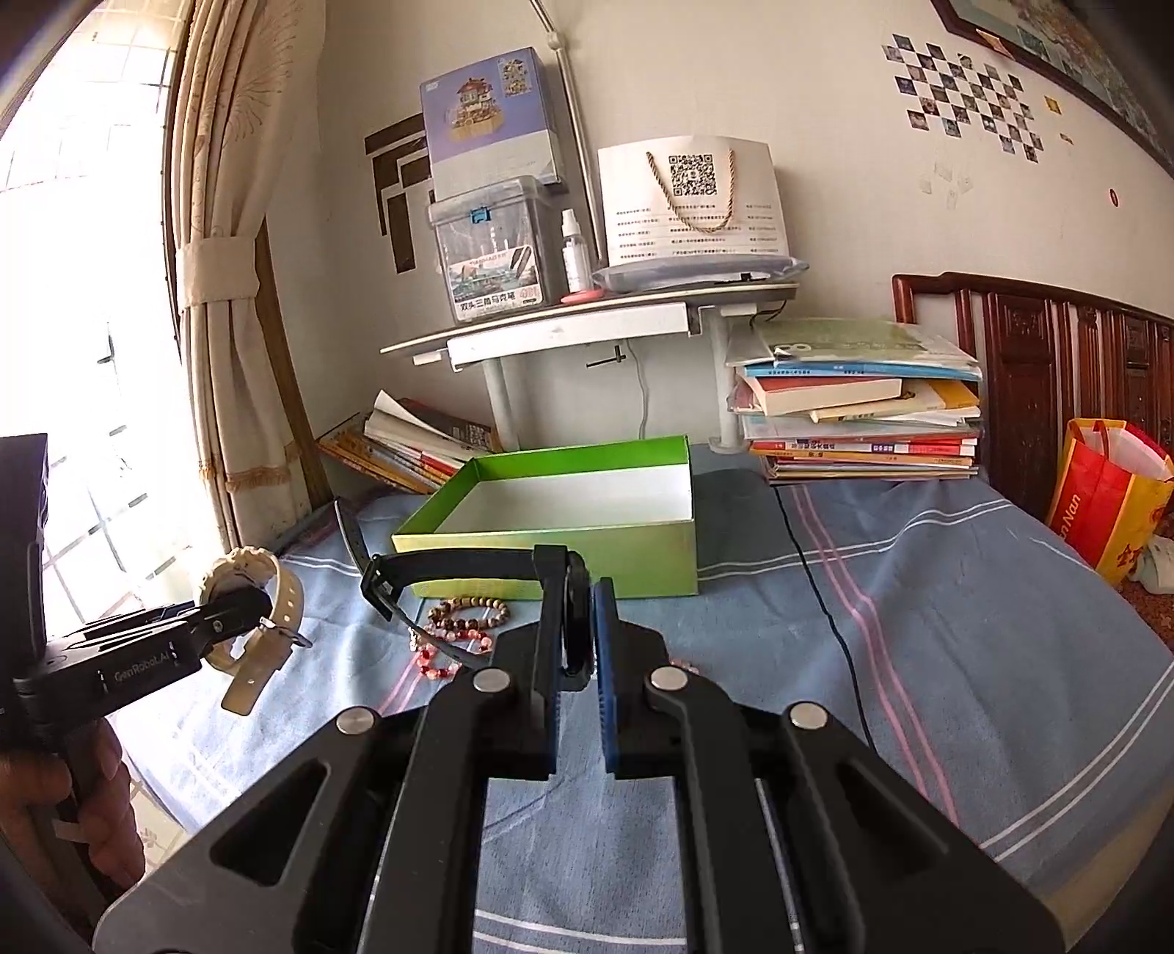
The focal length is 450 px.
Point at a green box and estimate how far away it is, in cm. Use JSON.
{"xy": [617, 505], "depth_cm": 53.0}
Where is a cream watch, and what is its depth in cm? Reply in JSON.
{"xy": [271, 643], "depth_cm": 15.0}
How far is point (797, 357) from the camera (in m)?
0.42
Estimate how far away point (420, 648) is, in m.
0.35
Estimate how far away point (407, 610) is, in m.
0.41
